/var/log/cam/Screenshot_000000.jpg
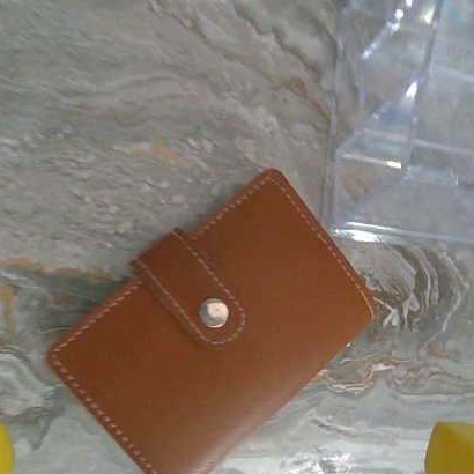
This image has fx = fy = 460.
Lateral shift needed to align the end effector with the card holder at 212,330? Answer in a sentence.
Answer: Lining my fingers up with the card holder at 212,330 takes a sideways move of 0.002 m left.
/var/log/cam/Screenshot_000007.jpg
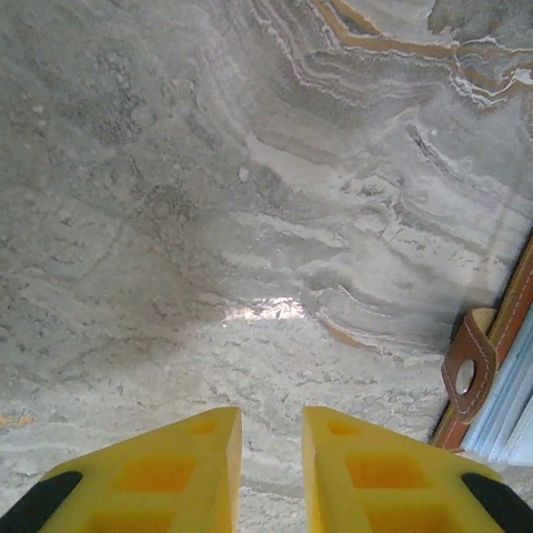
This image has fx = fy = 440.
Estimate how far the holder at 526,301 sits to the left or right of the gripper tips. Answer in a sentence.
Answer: The left/right displacement of the holder at 526,301 relative to the tool tip is 0.087 m right.
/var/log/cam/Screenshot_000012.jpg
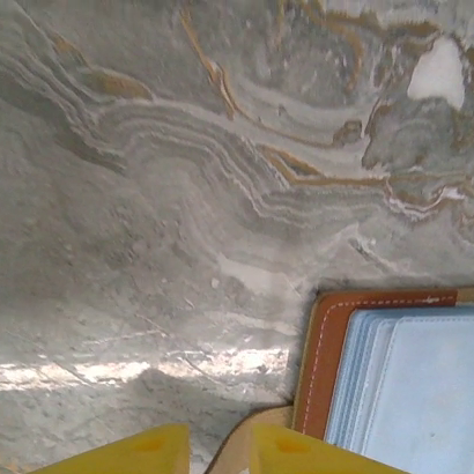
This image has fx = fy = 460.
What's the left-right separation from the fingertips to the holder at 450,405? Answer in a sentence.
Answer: Relative to the jaws, the side-to-side position of the holder at 450,405 is 0.083 m right.
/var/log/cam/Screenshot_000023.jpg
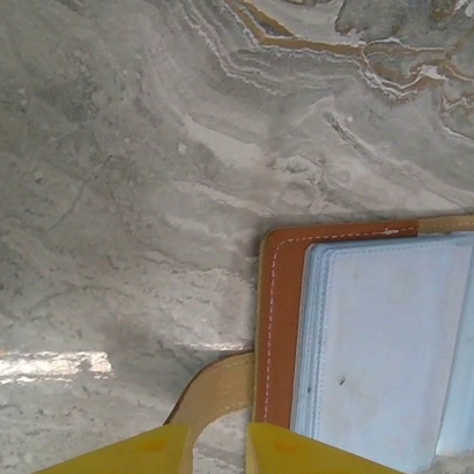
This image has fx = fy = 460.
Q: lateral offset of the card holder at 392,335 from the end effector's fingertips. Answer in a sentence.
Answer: Measured left/right from the fingertips, the card holder at 392,335 sits 0.059 m right.
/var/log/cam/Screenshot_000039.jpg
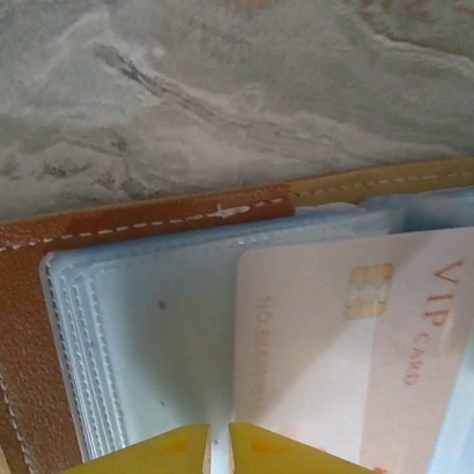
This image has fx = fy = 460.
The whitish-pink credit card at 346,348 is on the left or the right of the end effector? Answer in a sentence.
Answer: Relative to the end effector, the whitish-pink credit card at 346,348 falls on the right.
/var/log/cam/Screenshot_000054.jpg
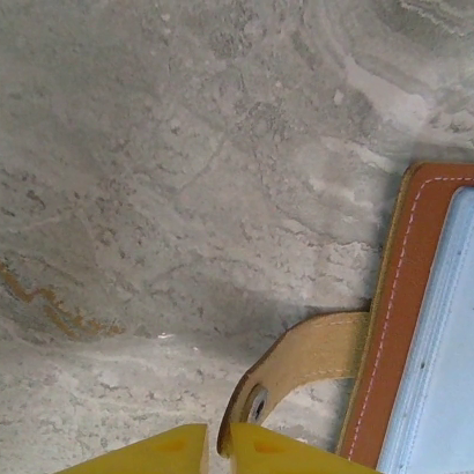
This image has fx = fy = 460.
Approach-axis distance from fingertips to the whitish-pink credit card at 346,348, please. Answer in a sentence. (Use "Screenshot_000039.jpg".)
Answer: The remaining forward travel before the fingers are even with the whitish-pink credit card at 346,348 is 0.012 m.
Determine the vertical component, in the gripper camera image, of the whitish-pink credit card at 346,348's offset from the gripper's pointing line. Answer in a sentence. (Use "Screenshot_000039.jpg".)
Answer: On the wrist cam picture, the whitish-pink credit card at 346,348 is away from where the fingers aim, vertically, by 0.017 m up.
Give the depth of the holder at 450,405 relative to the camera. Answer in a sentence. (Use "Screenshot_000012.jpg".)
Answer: The distance between the lens and the holder at 450,405 is 0.162 m.
